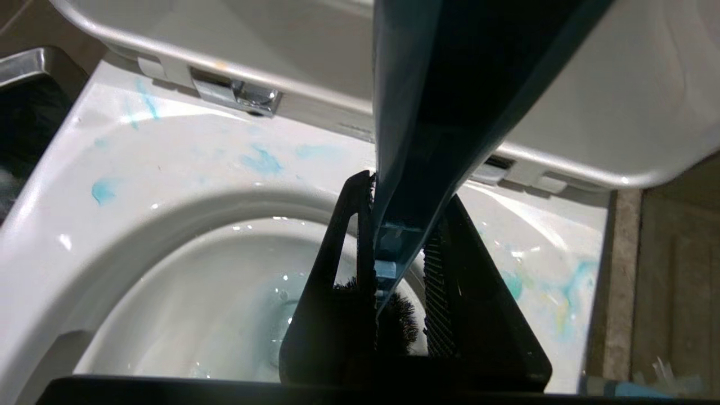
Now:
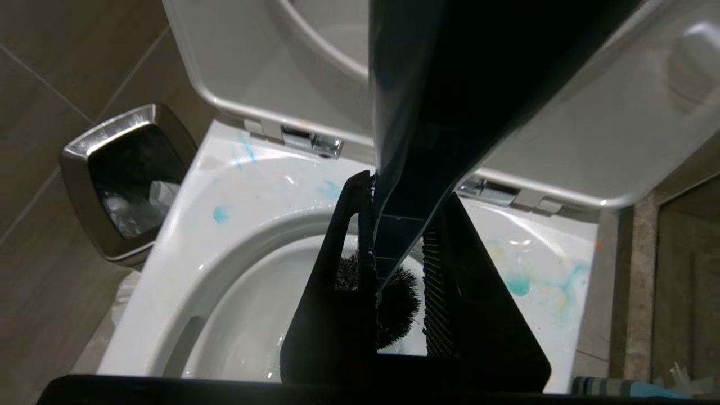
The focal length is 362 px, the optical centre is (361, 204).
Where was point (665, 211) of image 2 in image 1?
[648, 194]
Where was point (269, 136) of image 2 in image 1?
[177, 83]
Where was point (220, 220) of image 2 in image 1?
[101, 199]
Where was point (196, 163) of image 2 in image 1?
[71, 118]
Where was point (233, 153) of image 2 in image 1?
[127, 107]
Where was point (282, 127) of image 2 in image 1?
[191, 69]
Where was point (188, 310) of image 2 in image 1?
[53, 326]
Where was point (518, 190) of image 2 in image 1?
[512, 162]
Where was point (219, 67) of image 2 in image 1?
out of view
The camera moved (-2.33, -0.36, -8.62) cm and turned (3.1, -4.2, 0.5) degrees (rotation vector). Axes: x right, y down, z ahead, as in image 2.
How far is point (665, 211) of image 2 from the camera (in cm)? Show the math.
Match in image 1: (648, 194)
Lens distortion: small
Corrected for the turn = (648, 194) rotated by (-3.1, 4.2, -0.5) degrees = (694, 211)
Parallax in x = 694 − 665 = 29 px
Pixels from centre = 694 − 361 = 333 px
Depth = (focal length × move right − pixels from centre × move ahead) ÷ parallax = (362 × (-2.33) − 333 × (-8.62)) ÷ 29 = (-843.46 − (-2870.46)) ÷ 29 = 2027 ÷ 29 = 69.9 cm
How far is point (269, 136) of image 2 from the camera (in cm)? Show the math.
Match in image 1: (177, 83)
Lens distortion: small
Corrected for the turn = (177, 83) rotated by (-3.1, 4.2, -0.5) degrees = (211, 109)
Parallax in x = 211 − 269 = -58 px
Pixels from centre = 211 − 361 = -150 px
Depth = (focal length × move right − pixels from centre × move ahead) ÷ parallax = (362 × (-2.33) − (-150) × (-8.62)) ÷ (-58) = (-843.46 − 1293) ÷ (-58) = -2136.46 ÷ (-58) = 36.8 cm
